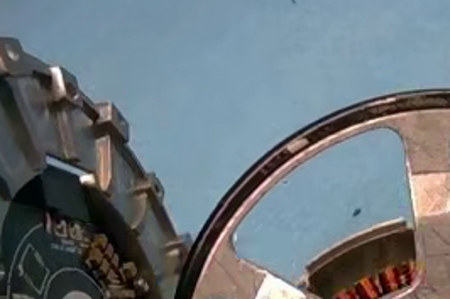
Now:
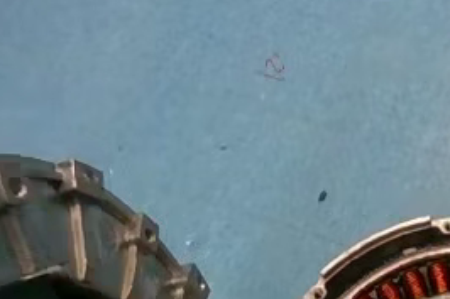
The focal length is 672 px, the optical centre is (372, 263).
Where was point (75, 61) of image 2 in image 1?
[190, 109]
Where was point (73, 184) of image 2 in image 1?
moved
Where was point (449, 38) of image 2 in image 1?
out of view
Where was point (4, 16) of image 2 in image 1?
[140, 74]
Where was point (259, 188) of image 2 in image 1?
[330, 216]
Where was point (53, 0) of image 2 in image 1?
[183, 65]
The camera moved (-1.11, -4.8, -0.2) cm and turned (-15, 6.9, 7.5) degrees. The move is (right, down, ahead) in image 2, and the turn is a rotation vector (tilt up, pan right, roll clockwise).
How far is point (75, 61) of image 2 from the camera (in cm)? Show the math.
Same point in image 1: (190, 109)
Lens distortion: small
With the camera's turn undone = (190, 109) rotated by (15, -6.9, -7.5) degrees = (42, -69)
Shift in y = -69 - 61 = -130 px
Pixels from centre = -69 - 263 = -332 px
Depth = (focal length * move down - pixels from centre * move ahead) / shift = (672 * (-4.8) - (-332) * (-0.2)) / (-130) = (-3225.6 - 66.4) / (-130) = -3292 / (-130) = 25.3 cm
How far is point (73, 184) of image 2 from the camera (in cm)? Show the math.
Same point in image 1: it moved, so can't triangulate
Depth: about 9.4 cm
